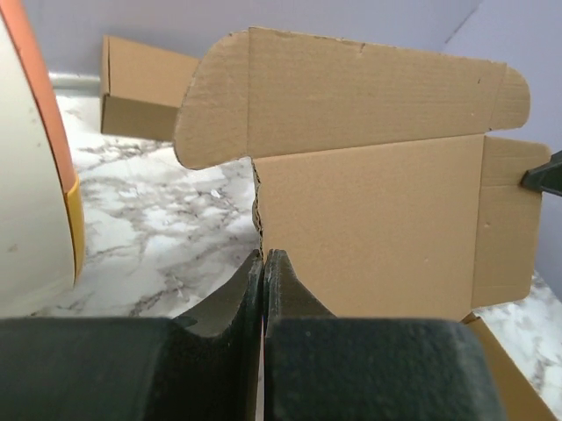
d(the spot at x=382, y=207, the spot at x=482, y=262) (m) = 0.161
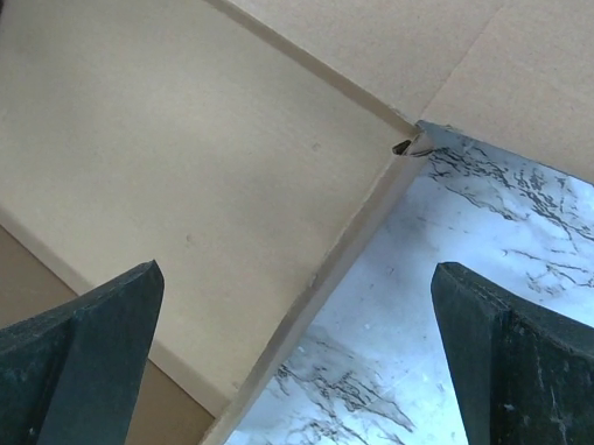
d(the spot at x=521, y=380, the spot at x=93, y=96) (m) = 0.235
